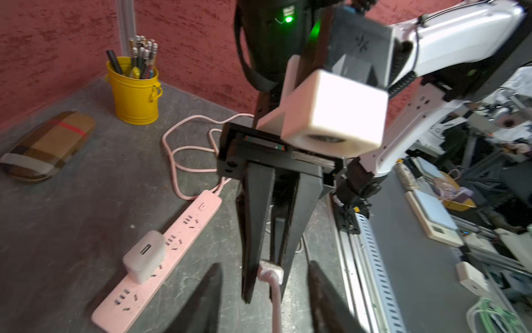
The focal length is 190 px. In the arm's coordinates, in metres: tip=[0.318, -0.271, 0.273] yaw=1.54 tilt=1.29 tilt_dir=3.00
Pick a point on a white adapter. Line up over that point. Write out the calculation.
White adapter: pixel (145, 259)
Spot straight below the gripper: (246, 290)
Error right in the image ≈ -0.093 m
Error up in the image ≈ 0.058 m
Image right, in the arm's axes = (cos(yaw), sin(yaw)) = (cos(1.54), sin(1.54)) = (0.031, 1.000)
Image up, in the arm's axes = (-sin(yaw), cos(yaw)) = (-1.000, 0.031)
Move = error right × image right + error up × image up = -0.093 × (0.031, 1.000) + 0.058 × (-1.000, 0.031) = (-0.061, -0.091) m
New position = tip + move = (0.318, -0.271) + (-0.061, -0.091) = (0.257, -0.362) m
Distance to move = √((-0.061)² + (-0.091)²) = 0.110 m
Lined up before the move (within 0.02 m)? 0.110 ≥ 0.02, so no
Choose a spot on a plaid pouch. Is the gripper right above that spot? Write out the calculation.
Plaid pouch: pixel (46, 147)
Spot straight below the gripper: (246, 290)
Error right in the image ≈ -0.320 m
Error up in the image ≈ 0.219 m
Image right, in the arm's axes = (cos(yaw), sin(yaw)) = (cos(1.54), sin(1.54)) = (0.031, 1.000)
Image up, in the arm's axes = (-sin(yaw), cos(yaw)) = (-1.000, 0.031)
Move = error right × image right + error up × image up = -0.320 × (0.031, 1.000) + 0.219 × (-1.000, 0.031) = (-0.229, -0.313) m
New position = tip + move = (0.318, -0.271) + (-0.229, -0.313) = (0.089, -0.584) m
Distance to move = √((-0.229)² + (-0.313)²) = 0.388 m
Lined up (within 0.02 m)? 0.388 ≥ 0.02, so no
